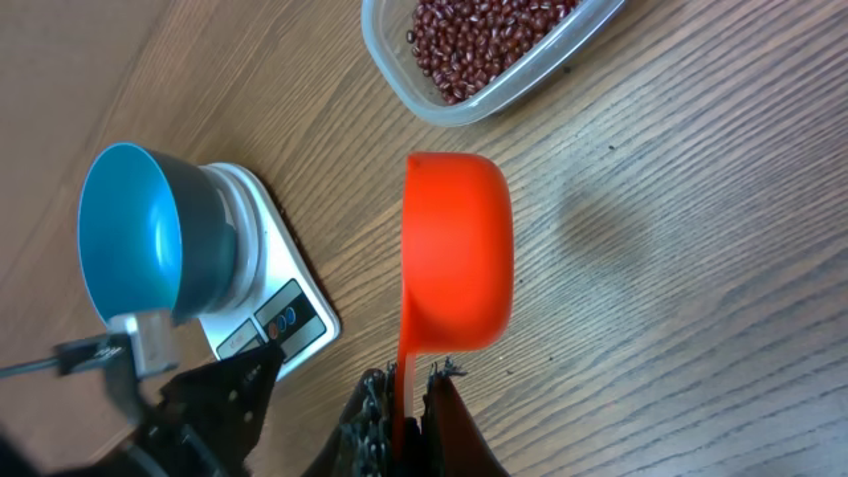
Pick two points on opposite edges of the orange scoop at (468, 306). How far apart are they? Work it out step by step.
True size ~ 2.4 cm
Edge pixels: (402, 304), (509, 308)
Size in pixels = sqrt((509 - 402)**2 + (308 - 304)**2) = 107 px
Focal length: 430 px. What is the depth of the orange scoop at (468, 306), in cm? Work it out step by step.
Depth = focal length * true size / size in pixels = 430 * 2.4 / 107 = 9.6 cm
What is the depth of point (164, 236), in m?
0.428
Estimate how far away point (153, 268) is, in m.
0.426
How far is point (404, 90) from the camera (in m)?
0.249
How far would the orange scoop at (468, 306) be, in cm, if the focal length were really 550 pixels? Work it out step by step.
Depth = focal length * true size / size in pixels = 550 * 2.4 / 107 = 12.3 cm
